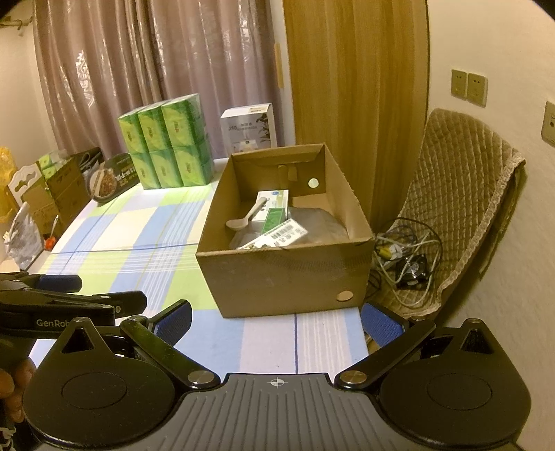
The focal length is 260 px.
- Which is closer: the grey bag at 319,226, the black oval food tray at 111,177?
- The grey bag.
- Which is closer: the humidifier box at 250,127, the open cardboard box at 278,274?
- The open cardboard box.
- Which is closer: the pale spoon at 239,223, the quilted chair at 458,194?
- The pale spoon.
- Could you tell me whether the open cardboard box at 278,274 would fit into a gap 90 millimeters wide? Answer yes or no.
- No.
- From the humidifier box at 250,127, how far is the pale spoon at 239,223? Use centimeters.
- 34.2 centimeters.
